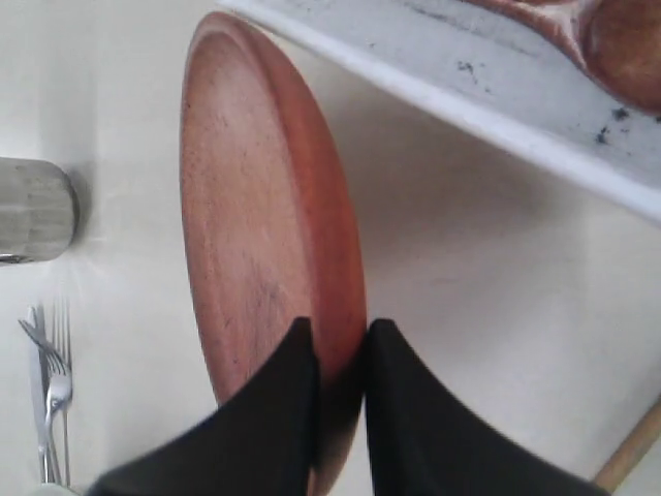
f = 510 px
- As seen in the photo, which lies farther from the camera: the point at [290, 392] or the point at [392, 237]?
- The point at [392, 237], I'd say.
- distance from camera to the point at [533, 337]?
- Close to 18 cm.
- Distance of the point at [509, 462] from the lens?
- Around 6 cm.
- I want to know how far the point at [459, 450] is from the camera.
- Maybe 7 cm.
